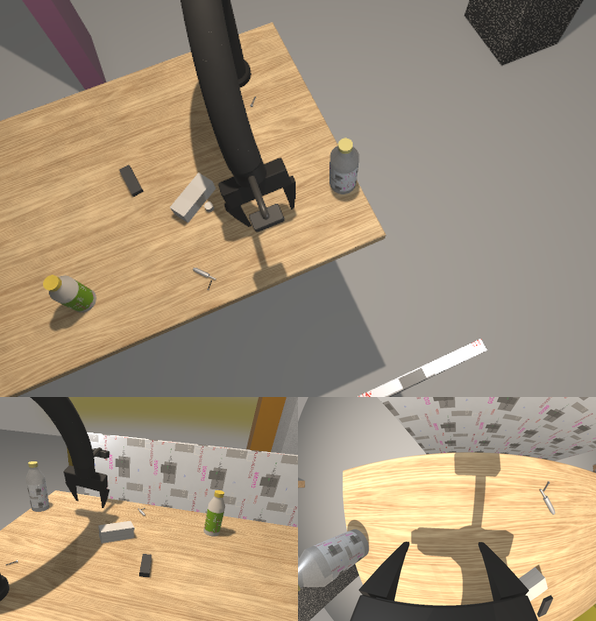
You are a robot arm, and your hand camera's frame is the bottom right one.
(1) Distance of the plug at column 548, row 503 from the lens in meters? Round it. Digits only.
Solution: 0.17
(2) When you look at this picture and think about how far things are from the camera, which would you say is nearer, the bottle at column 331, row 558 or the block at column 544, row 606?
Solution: bottle
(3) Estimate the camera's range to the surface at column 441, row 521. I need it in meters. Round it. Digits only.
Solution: 0.20
